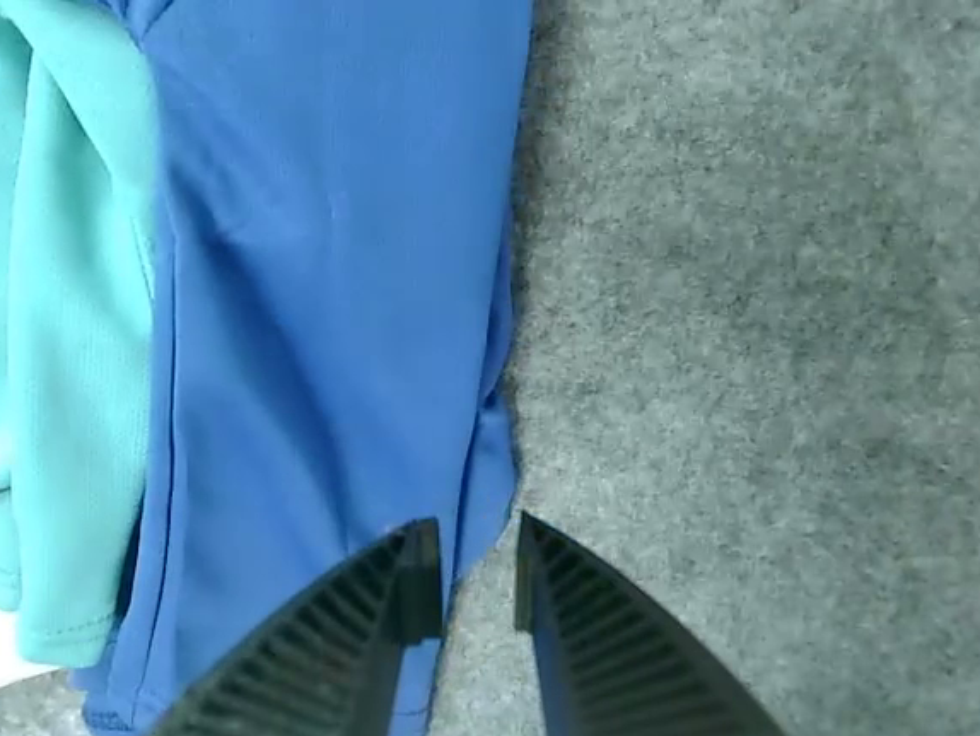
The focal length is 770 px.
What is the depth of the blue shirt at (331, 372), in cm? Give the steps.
Real size ≈ 8.9 cm
Endpoints: (152, 366), (499, 378)
Size in pixels = √((499 − 152)² + (378 − 366)²) = 347 px
Distance = focal length × real size / size in pixels = 770 × 8.9 / 347 = 19.7 cm
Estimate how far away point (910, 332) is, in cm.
23.2
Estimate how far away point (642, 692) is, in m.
0.088
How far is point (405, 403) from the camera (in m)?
0.200
